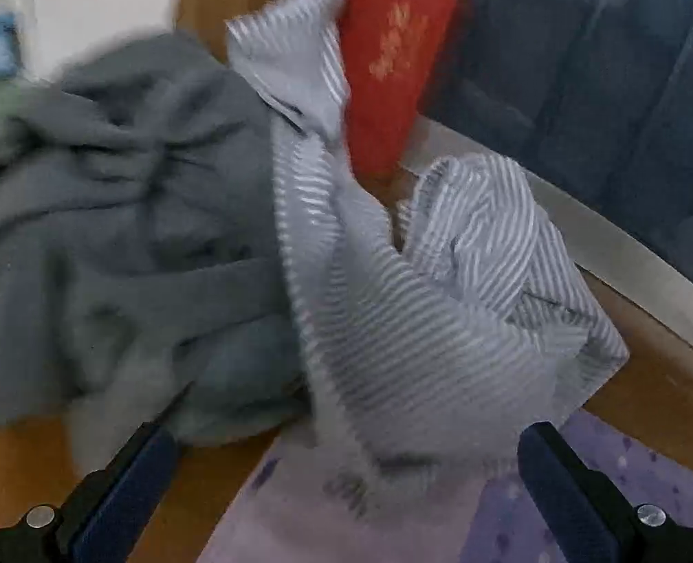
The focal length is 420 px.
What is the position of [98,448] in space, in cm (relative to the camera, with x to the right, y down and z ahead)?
(-14.1, 9.3, 19.6)

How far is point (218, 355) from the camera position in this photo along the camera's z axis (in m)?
0.20

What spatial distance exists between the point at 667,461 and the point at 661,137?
32.9 centimetres

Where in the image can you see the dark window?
(691, 83)

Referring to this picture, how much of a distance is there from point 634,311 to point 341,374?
0.35 meters

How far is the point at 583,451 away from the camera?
0.30 meters

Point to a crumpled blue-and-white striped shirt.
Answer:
[416,337]

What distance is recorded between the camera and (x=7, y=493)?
0.17 m

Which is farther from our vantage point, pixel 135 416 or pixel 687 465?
pixel 687 465

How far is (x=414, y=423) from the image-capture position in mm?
220

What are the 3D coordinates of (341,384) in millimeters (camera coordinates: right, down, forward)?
(-3, 55, 220)

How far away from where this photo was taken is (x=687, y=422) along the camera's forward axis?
315mm

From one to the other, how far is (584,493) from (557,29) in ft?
1.34

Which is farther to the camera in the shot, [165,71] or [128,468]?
[165,71]

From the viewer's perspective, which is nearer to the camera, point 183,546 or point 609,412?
point 183,546

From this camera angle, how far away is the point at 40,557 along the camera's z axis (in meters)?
0.05

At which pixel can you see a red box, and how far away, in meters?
(396, 56), 0.296 meters

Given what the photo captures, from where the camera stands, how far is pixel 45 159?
0.575 feet

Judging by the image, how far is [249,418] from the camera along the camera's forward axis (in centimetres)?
22.9

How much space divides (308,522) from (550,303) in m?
0.21
